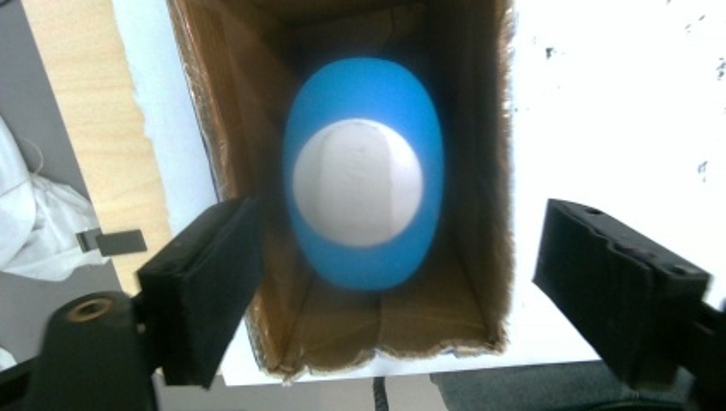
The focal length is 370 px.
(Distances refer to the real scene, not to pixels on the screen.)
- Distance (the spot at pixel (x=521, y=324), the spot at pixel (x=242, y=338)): 9.7 in
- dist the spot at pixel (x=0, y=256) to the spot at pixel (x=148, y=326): 54.6 in
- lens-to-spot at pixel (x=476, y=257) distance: 5.9 in
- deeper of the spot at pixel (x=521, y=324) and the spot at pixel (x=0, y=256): the spot at pixel (x=0, y=256)
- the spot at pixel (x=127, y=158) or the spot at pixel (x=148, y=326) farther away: the spot at pixel (x=127, y=158)
